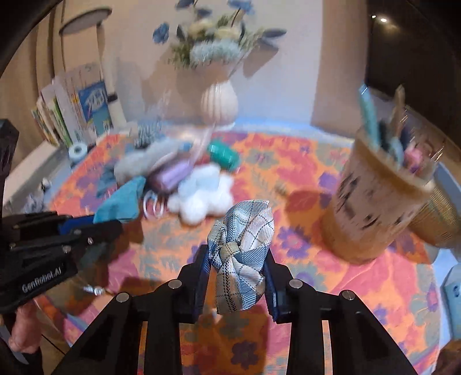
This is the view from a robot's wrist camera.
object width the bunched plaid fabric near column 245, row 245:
3cm
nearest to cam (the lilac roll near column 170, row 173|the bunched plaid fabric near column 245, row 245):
the bunched plaid fabric
